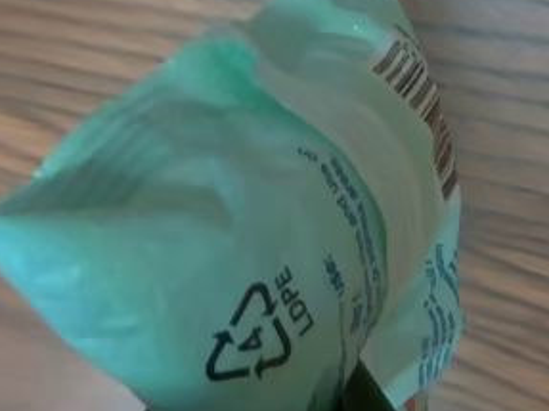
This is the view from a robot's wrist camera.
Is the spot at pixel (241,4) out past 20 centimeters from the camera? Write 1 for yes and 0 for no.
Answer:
0
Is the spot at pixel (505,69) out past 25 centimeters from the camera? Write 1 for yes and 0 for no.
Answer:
0
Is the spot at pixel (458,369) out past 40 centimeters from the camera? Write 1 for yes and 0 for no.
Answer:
0
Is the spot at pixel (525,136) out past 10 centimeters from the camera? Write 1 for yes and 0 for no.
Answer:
1
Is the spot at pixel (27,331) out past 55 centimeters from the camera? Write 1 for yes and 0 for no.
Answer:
0
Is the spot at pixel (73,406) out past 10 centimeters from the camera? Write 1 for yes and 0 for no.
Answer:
1
